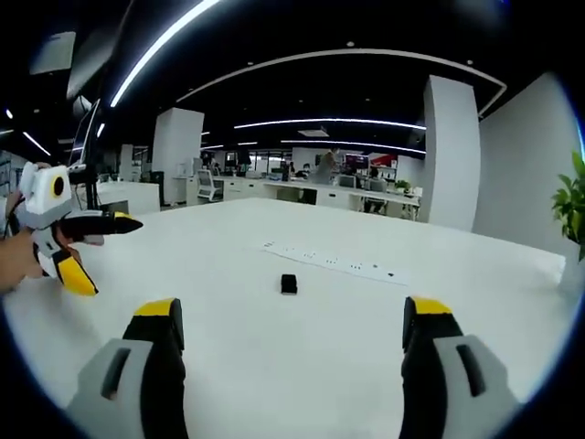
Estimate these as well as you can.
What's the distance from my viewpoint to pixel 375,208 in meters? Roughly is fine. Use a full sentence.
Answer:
The estimated depth of pixel 375,208 from the camera is 3.8 metres.
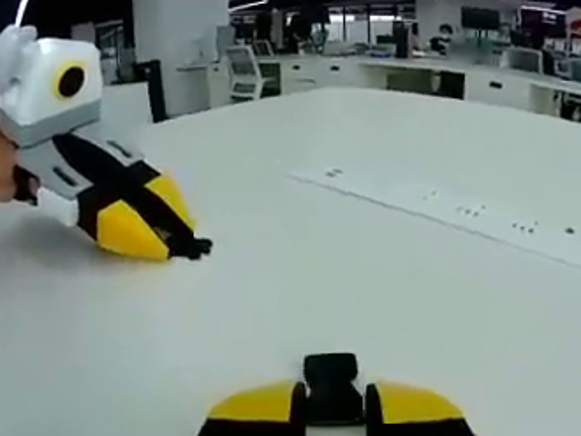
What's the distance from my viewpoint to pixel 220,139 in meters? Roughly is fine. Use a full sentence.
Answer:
The estimated depth of pixel 220,139 from the camera is 0.5 metres.
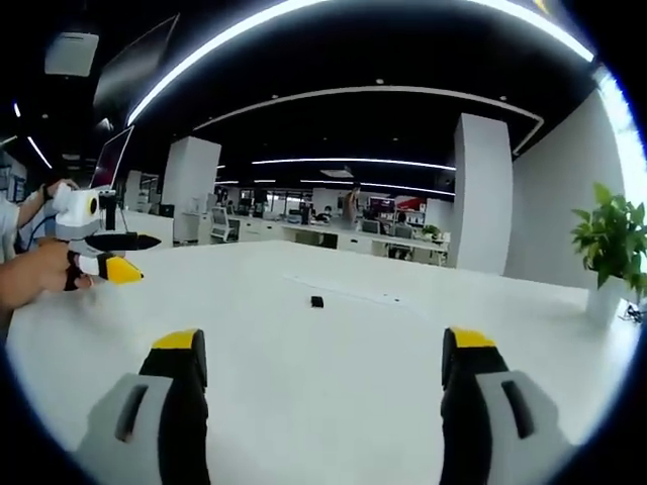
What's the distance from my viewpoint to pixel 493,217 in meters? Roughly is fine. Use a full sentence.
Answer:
The estimated depth of pixel 493,217 from the camera is 1.8 metres.
